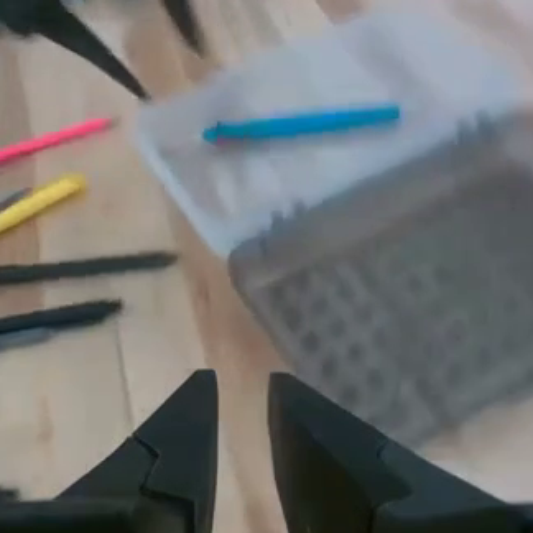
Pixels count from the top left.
Prompt: Someone behind the camera is looking at the yellow highlighter at (50, 194). Which way should they turn their head to see the blue pen at (287, 125), right or left?
Response: Right

Prompt: If I put my fingers on the left side of the yellow highlighter at (50, 194), from the camera's view, are they between the yellow highlighter at (50, 194) and the blue pen at (287, 125)?
Response: No

